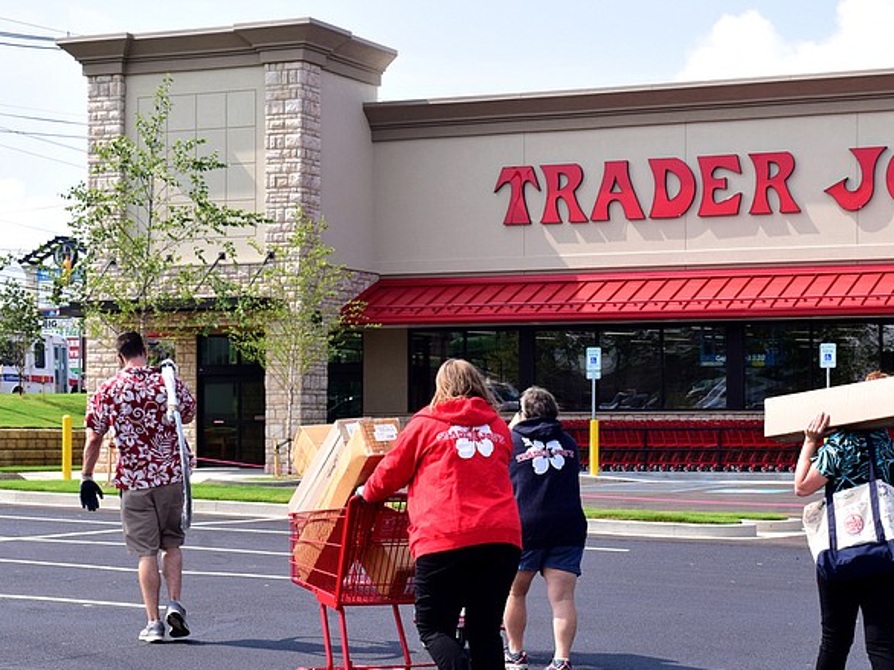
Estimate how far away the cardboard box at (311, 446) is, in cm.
939.8
